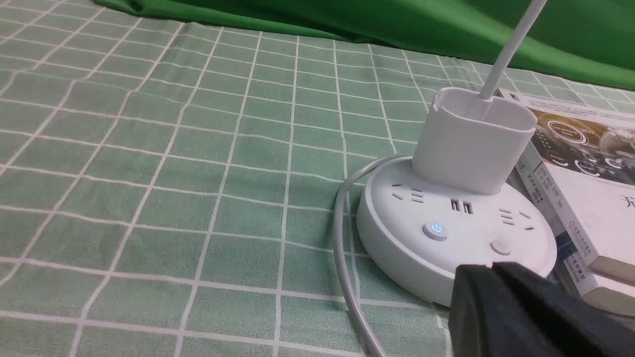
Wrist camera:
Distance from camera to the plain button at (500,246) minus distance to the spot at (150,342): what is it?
5.0 centimetres.
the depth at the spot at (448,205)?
31.6 centimetres.
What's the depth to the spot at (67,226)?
29.0 centimetres.
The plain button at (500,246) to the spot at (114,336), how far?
23.3 centimetres.
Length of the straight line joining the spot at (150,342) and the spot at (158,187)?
12.9 centimetres.
